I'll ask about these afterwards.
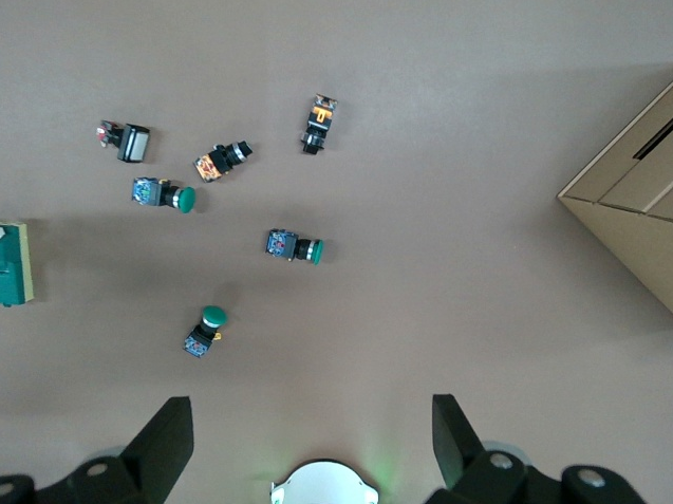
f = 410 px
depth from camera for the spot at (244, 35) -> 21.3 inches
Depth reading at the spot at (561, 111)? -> 22.1 inches
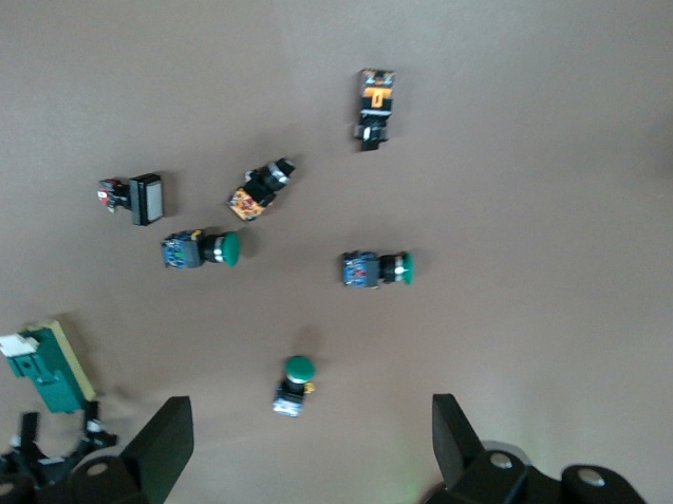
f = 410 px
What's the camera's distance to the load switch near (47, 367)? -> 19.2 inches
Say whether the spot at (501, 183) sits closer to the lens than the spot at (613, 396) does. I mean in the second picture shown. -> yes
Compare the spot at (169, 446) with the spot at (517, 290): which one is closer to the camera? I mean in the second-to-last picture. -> the spot at (169, 446)
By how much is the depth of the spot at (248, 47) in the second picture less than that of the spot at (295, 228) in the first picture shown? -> 8.3 inches
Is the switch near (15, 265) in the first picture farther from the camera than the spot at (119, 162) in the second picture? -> yes
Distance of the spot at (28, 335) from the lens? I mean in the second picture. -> 19.3 inches
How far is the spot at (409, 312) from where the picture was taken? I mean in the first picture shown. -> 25.2 inches
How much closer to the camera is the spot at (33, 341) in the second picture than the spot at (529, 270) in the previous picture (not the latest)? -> 5.8 inches
